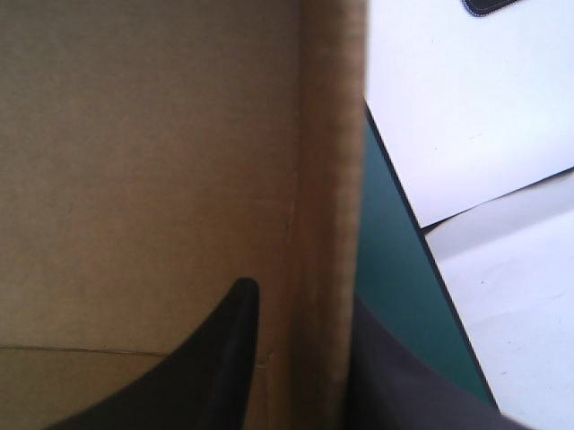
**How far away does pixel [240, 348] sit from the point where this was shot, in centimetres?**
8.9cm from the camera.

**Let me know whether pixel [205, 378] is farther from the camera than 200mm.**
No.

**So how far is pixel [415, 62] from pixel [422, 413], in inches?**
Straight line: 8.1in.

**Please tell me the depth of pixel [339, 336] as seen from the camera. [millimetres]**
92mm.

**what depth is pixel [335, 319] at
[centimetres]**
Close to 9.8cm.

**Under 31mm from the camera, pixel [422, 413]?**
No.

